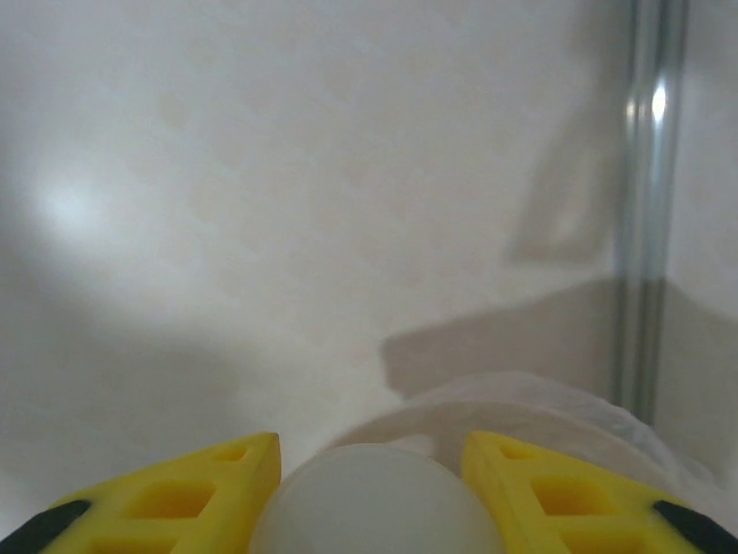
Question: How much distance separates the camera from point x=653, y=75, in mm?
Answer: around 366 mm

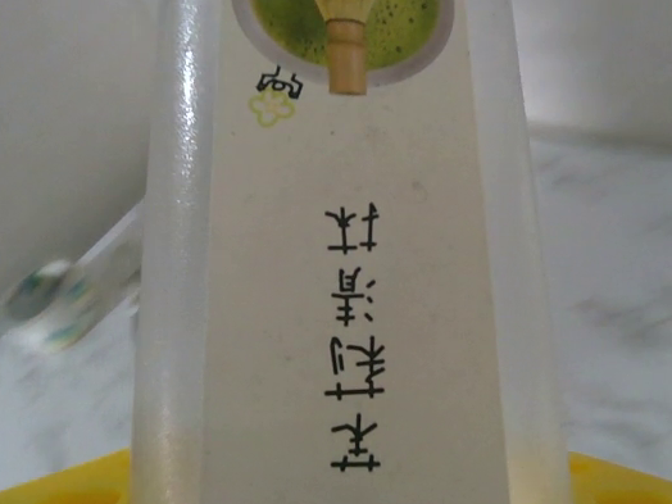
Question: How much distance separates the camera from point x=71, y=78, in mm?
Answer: around 656 mm

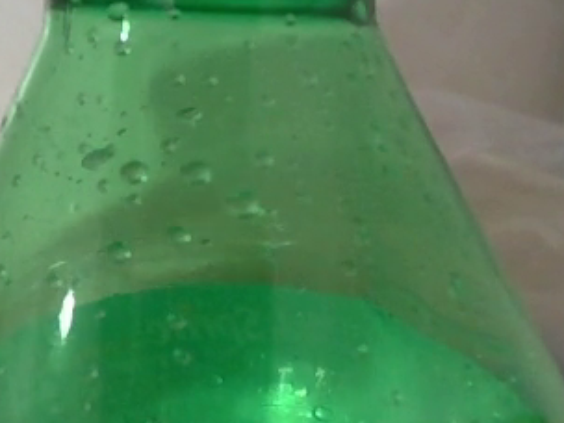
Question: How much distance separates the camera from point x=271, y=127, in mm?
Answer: around 69 mm

